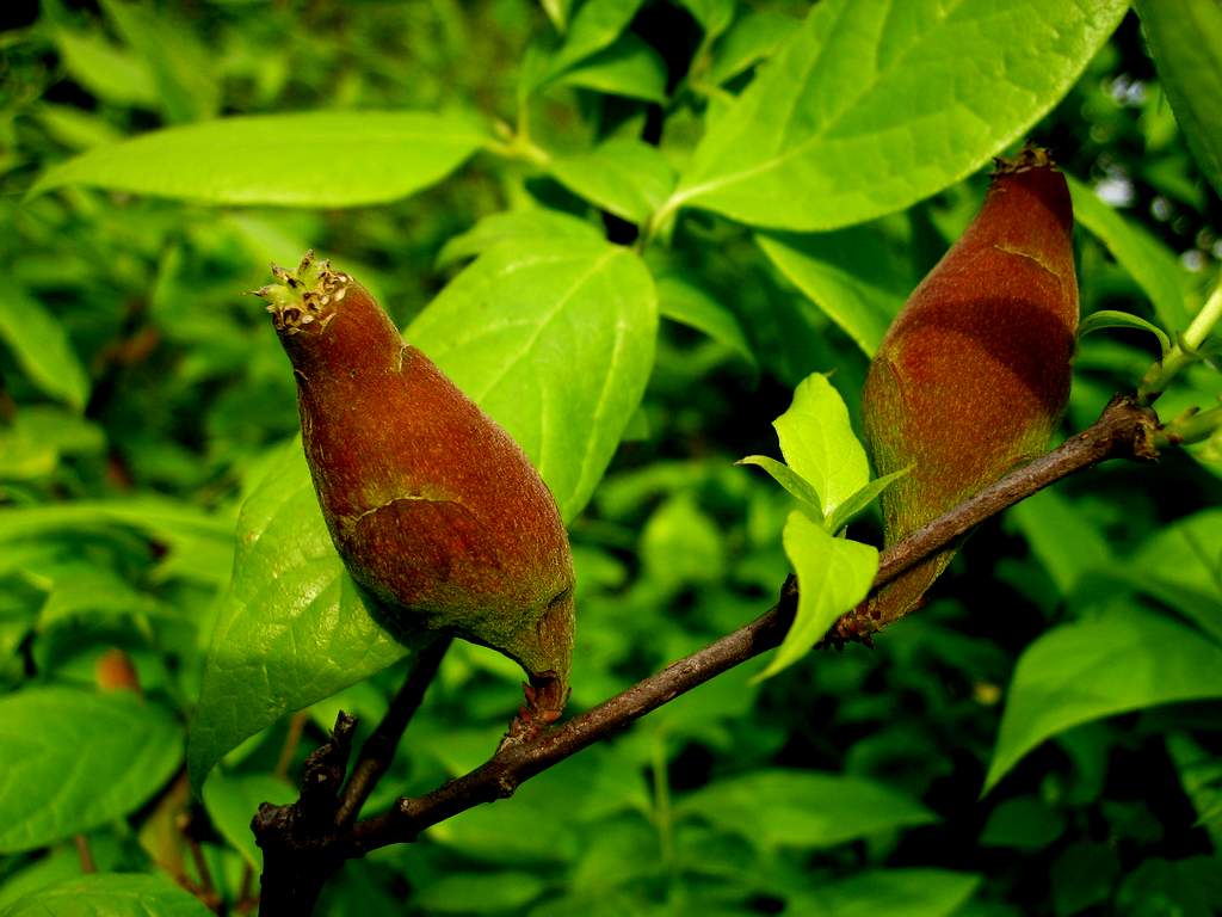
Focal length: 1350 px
Q1. Between the green leaf at (284, 159) and the tree branch at (758, 634), what's closest to the camera?
A1. The tree branch

Q2. Length of the straight line joining the green leaf at (284, 159) and the brown seed pod at (975, 362)?
A2. 12 centimeters

Q3. Along the viewing direction, how far away is the point at (914, 13)?
A3. 19 centimeters

